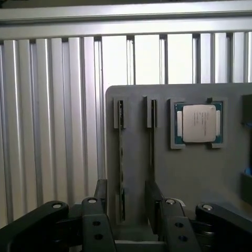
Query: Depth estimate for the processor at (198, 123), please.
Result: 23.9 cm.
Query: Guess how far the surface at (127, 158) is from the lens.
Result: 25.0 cm.
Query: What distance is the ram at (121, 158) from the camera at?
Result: 24.1 cm.
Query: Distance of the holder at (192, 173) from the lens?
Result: 25.5 cm.
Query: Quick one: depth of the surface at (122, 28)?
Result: 25.1 cm.
